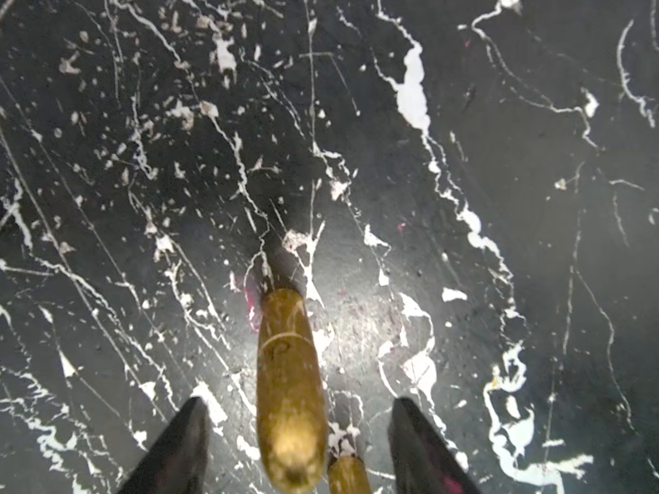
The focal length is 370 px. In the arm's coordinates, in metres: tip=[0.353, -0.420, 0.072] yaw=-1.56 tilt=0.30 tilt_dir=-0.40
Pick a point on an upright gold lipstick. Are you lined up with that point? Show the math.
Upright gold lipstick: at (284, 355)
Spot straight below the gripper: (304, 419)
Error right in the image ≈ -0.004 m
Error up in the image ≈ 0.008 m
Image right, in the arm's axes = (cos(yaw), sin(yaw)) = (cos(-1.56), sin(-1.56)) = (0.011, -1.000)
Image up, in the arm's axes = (-sin(yaw), cos(yaw)) = (1.000, 0.011)
Move = error right · image right + error up · image up = -0.004 · (0.011, -1.000) + 0.008 · (1.000, 0.011) = (0.008, 0.004) m
Target = tip + move = (0.353, -0.420) + (0.008, 0.004) = (0.361, -0.416) m
Length of the move = √(0.008² + 0.004²) = 0.009 m
Lined up (within 0.02 m)? 0.009 < 0.02, so yes
